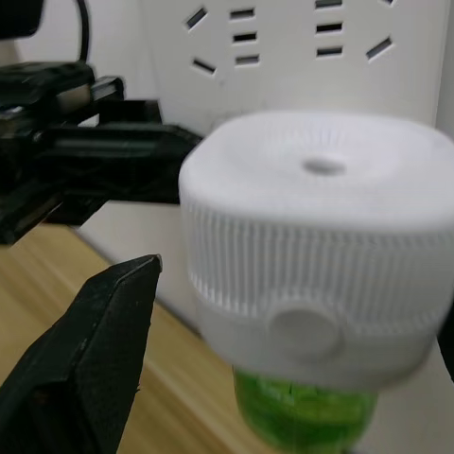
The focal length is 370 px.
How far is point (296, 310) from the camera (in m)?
0.067
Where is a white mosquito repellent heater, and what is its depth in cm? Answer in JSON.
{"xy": [326, 221], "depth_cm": 6.1}
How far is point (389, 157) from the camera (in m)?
0.081
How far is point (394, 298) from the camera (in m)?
0.068
